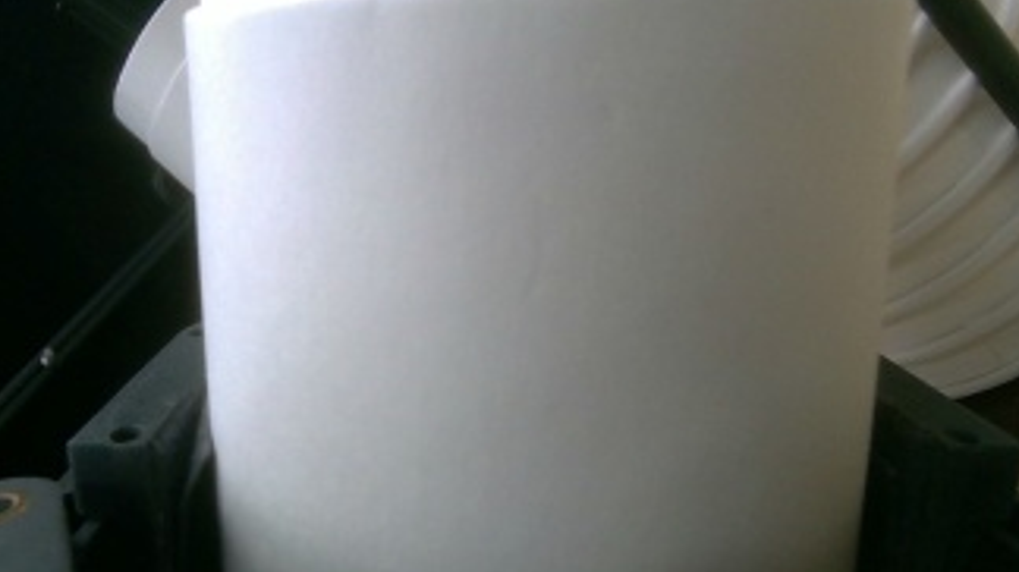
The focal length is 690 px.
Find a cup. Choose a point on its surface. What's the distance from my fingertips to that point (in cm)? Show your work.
Where the fingertips would meet: pixel (493, 345), depth ≈ 11.2 cm
Cup: pixel (545, 353), depth ≈ 5.2 cm
Forward = object depth − fingertip depth = 5.2 − 11.2 = -6.0 cm
Right of the fingertips ≈ -0.1 cm
Down from the fingertips ≈ -0.3 cm
Distance = √(forward² + right² + down²) = √((-6.0)² + (-0.1)² + (-0.3)²) = 6.0 cm
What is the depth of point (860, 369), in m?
0.061
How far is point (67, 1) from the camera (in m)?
1.520
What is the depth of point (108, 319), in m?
1.320
